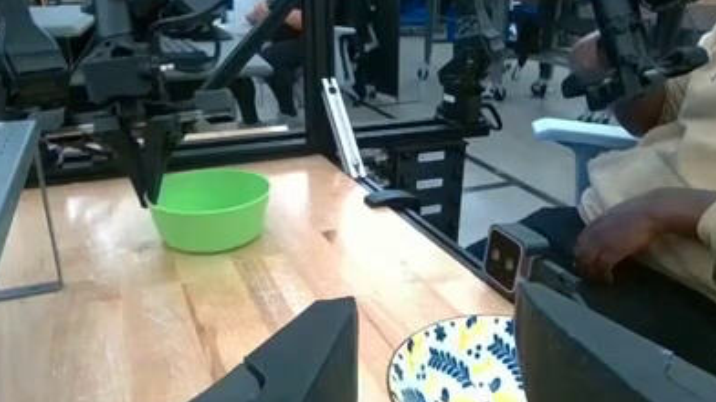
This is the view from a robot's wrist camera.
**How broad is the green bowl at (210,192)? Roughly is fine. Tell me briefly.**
To fit around the green bowl at (210,192), the fingers should spread 10 cm.

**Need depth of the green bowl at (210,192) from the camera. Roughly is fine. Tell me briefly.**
The camera is separated from the green bowl at (210,192) by 60 cm.

